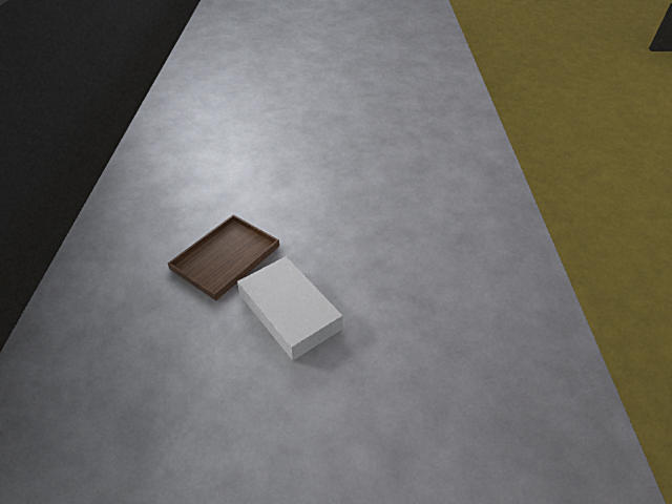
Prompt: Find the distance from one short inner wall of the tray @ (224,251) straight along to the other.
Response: 15 cm

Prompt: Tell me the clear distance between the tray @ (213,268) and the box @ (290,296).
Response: 2 cm

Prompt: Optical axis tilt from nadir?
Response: 44 deg

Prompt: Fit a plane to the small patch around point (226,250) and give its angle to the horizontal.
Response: 0 deg

